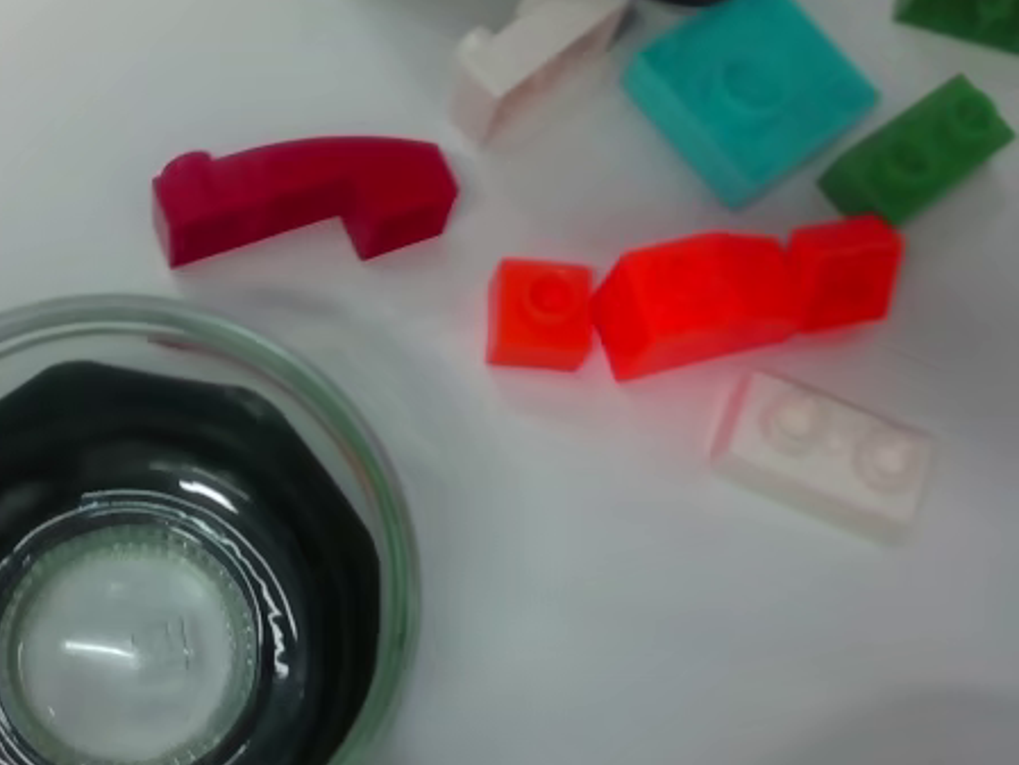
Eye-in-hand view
width of the blue block at pixel <750, 89> = 1.3 in
camera-to-blue block at pixel <750, 89> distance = 9.4 in
